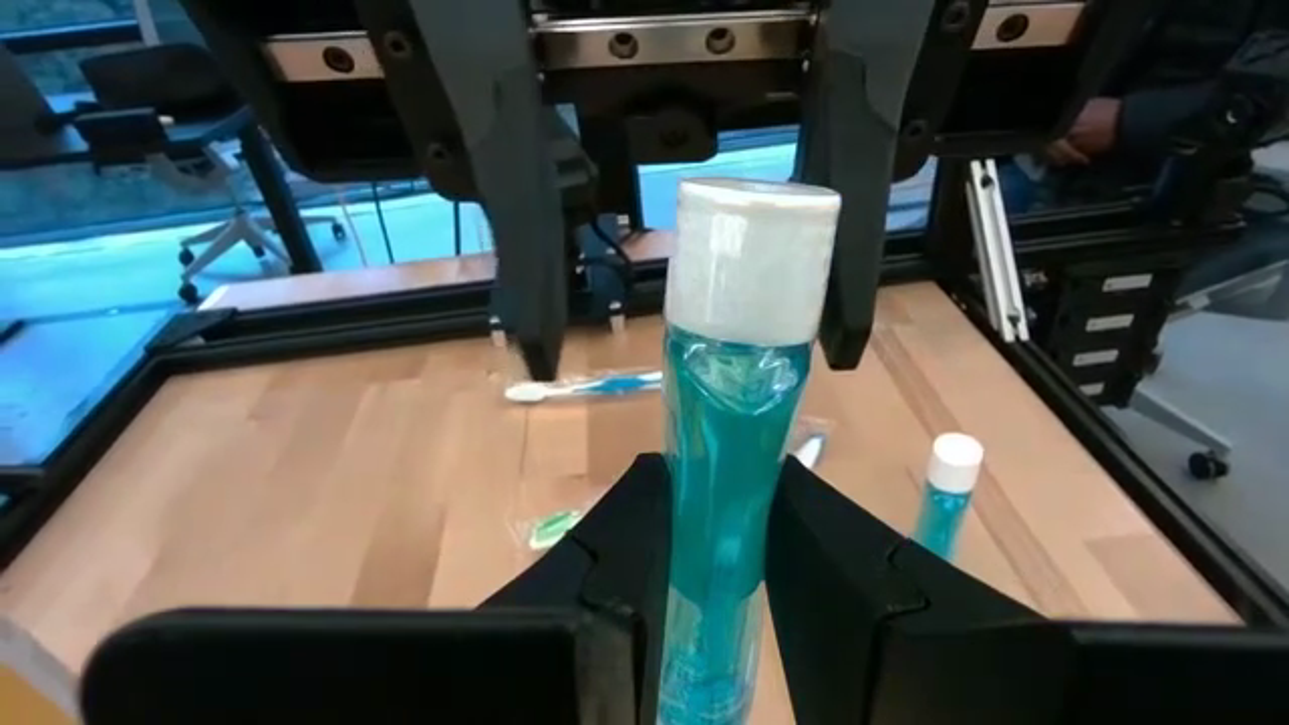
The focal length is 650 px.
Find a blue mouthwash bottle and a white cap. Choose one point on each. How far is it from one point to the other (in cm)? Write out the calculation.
Blue mouthwash bottle: at (754, 248), depth: about 8.3 cm
White cap: at (955, 462), depth: about 30.9 cm
Offset across the image: about 14.5 cm
Depth offset = 30.9 - 8.3 = 22.6 cm
Total distance = sqrt(offset across the image^2 + depth offset^2) = sqrt(14.5^2 + 22.6^2) = 26.9 cm
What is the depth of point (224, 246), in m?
2.760
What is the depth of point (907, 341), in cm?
53.9
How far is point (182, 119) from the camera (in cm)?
165.1
